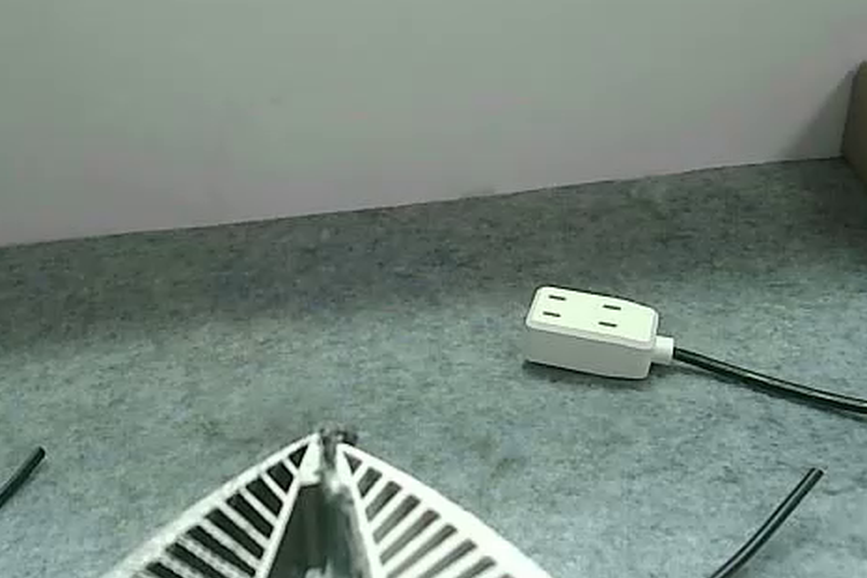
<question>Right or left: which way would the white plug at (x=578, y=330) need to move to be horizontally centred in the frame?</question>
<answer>left</answer>
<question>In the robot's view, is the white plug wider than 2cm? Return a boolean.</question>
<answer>true</answer>
